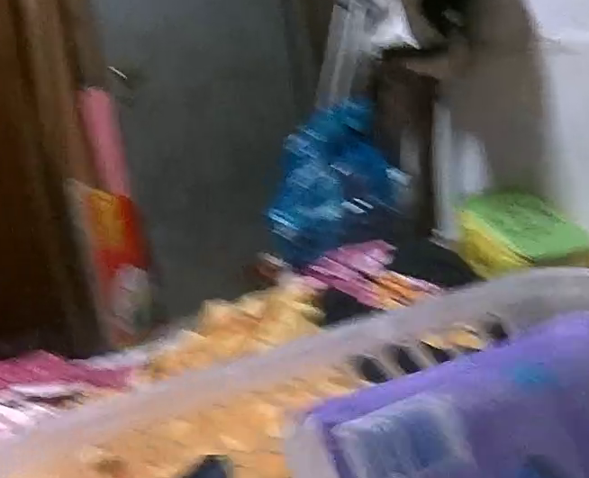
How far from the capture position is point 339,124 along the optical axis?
174.1 cm

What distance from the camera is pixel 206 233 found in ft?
8.871

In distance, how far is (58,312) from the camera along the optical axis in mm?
2285

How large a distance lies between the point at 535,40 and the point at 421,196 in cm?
54.7

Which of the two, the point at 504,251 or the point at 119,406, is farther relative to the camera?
the point at 504,251

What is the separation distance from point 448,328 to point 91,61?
2505mm

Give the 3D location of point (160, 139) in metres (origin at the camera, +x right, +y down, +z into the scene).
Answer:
(-0.527, -0.393, 2.592)

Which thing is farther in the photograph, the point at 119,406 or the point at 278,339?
the point at 278,339

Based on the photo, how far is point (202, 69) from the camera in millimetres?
2588

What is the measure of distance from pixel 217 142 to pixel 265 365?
2462mm

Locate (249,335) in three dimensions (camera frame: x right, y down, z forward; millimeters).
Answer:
(-79, 164, 1144)

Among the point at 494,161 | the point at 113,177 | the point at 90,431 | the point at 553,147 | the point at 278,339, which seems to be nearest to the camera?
the point at 90,431

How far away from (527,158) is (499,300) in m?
1.109

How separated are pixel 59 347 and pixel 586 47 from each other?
6.464 feet

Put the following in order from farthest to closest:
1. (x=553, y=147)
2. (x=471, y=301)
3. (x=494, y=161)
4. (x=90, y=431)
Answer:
(x=494, y=161) → (x=553, y=147) → (x=471, y=301) → (x=90, y=431)

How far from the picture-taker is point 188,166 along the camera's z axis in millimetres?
2643

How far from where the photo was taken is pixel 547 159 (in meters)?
1.246

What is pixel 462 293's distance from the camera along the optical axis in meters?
0.292

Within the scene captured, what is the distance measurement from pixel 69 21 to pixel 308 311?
1908 millimetres

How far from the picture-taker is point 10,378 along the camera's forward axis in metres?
1.130

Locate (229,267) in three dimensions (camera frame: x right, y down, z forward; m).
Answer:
(-0.268, 0.116, 2.749)

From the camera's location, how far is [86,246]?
8.015 ft

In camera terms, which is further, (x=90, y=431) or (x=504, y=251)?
(x=504, y=251)
